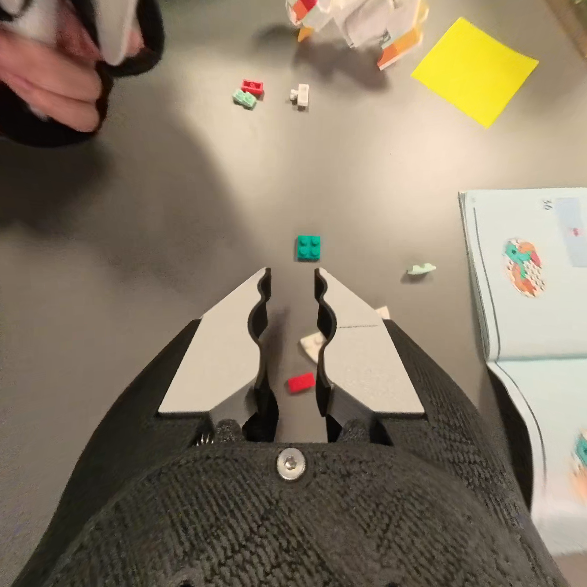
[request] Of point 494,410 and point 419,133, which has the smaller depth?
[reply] Point 494,410.
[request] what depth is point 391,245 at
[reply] Roughly 18.1 cm.
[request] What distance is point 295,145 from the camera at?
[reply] Roughly 19.1 cm.
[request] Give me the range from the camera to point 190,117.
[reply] Roughly 19.1 cm.
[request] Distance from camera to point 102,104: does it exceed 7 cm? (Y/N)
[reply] Y.
